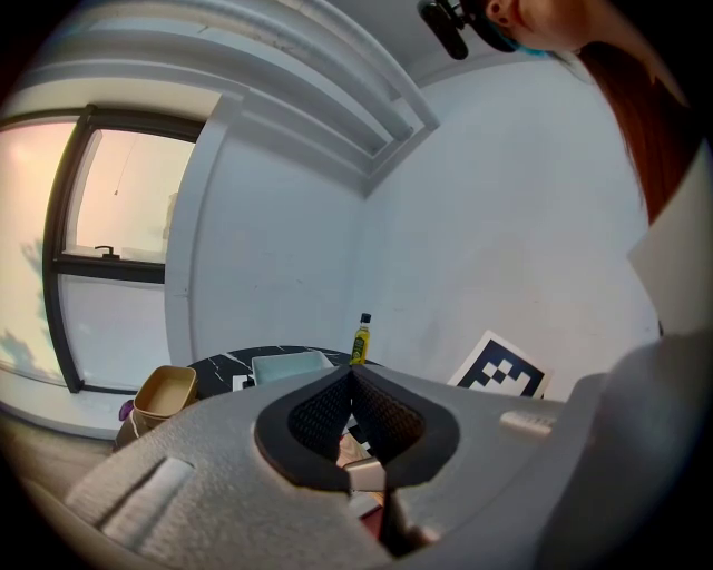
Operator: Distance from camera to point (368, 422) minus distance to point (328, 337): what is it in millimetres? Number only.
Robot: -1081
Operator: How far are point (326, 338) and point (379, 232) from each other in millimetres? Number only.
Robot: 822
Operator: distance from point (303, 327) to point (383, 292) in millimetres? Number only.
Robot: 548
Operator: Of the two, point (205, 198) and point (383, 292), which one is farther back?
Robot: point (383, 292)
